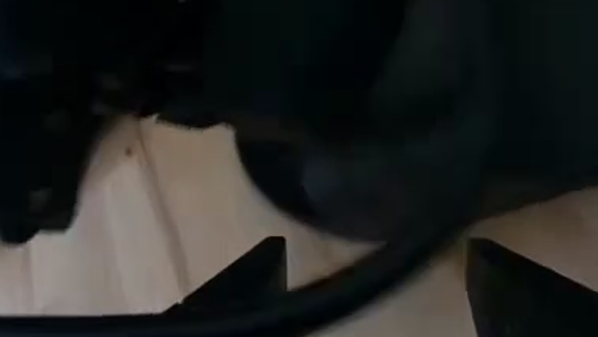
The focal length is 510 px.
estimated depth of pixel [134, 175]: 412 mm.
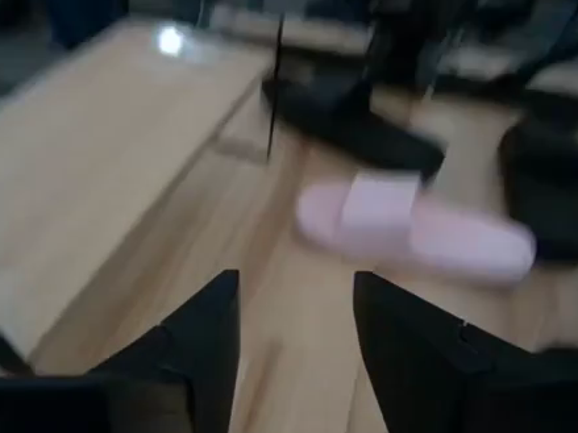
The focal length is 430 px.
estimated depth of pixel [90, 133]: 356 mm.
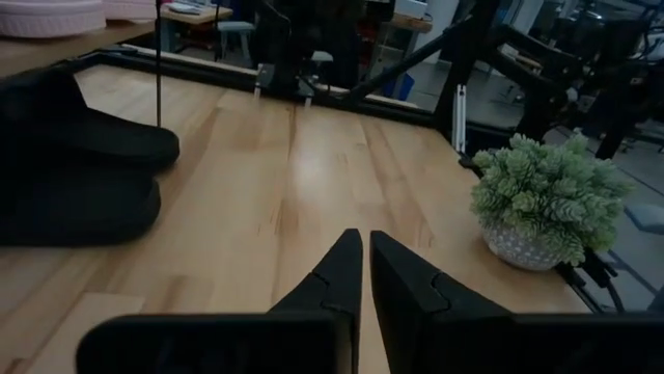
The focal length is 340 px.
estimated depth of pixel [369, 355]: 246 mm.
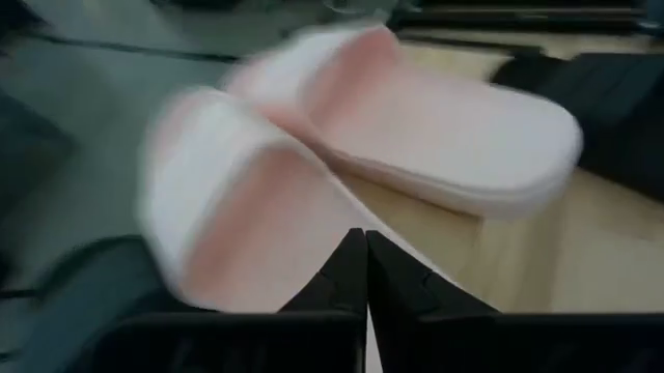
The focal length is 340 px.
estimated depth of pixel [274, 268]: 171 mm.
